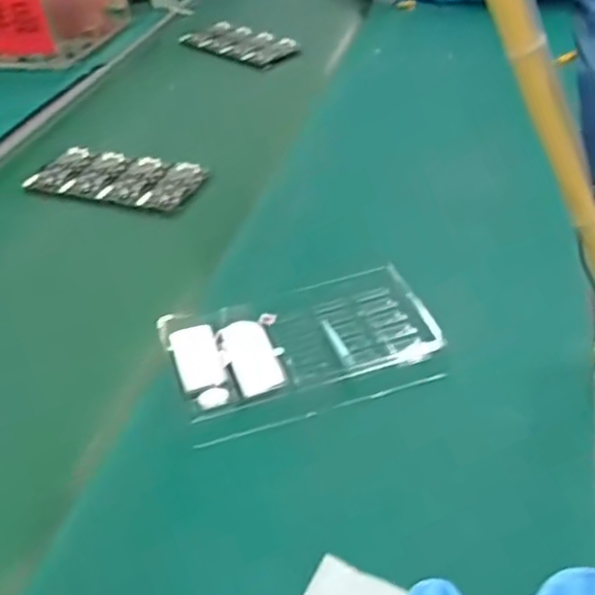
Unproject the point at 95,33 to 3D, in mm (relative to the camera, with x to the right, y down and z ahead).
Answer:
(-378, -493, 1239)

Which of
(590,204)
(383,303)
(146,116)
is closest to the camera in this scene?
(590,204)

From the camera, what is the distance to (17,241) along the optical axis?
2.437 feet

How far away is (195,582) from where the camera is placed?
1.673ft

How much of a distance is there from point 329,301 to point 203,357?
12.9cm

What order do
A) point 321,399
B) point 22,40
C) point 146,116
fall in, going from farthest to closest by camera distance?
point 22,40, point 146,116, point 321,399

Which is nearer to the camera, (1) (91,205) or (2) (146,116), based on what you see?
(1) (91,205)

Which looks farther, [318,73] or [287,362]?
[318,73]

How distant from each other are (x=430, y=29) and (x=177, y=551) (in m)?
0.864

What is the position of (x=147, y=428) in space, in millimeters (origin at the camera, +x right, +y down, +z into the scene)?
(-123, 108, 534)

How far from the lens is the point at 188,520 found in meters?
0.525

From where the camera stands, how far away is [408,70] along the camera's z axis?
94.4 centimetres

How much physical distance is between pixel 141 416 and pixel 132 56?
819 mm

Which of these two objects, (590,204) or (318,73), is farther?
(318,73)

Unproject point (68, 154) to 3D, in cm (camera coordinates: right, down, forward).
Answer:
(-30.6, -19.1, 87.9)

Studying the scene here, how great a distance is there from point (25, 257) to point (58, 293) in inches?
2.71

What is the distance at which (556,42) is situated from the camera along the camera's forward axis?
1301 millimetres

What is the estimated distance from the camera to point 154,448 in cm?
52.9

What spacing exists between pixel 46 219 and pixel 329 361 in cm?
42.3

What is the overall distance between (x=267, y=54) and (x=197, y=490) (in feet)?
2.674

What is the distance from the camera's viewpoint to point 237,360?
0.531 meters

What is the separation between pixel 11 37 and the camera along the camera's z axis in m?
1.127

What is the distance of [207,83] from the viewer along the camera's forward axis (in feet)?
3.501
